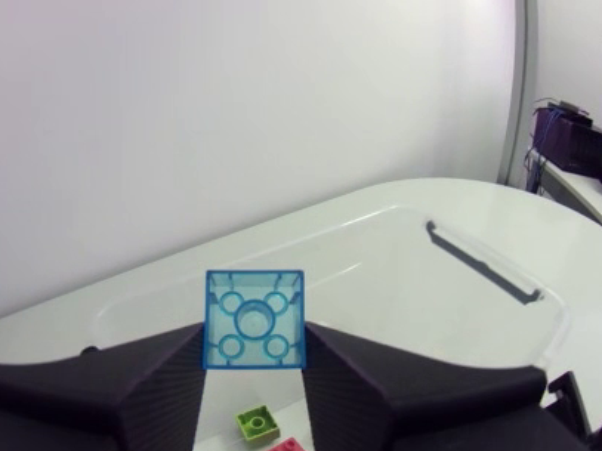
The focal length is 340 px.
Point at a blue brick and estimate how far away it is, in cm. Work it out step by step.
Position in the image: (256, 320)
Opposite edges: (204, 319), (303, 319)
Span in pixels = 303 - 204 = 99 px
True span ~ 3.2 cm
Depth = focal length * true span / span in pixels = 340 * 3.2 / 99 = 11.0 cm
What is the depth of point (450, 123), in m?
0.853
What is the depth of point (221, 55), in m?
0.459
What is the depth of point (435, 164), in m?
0.894
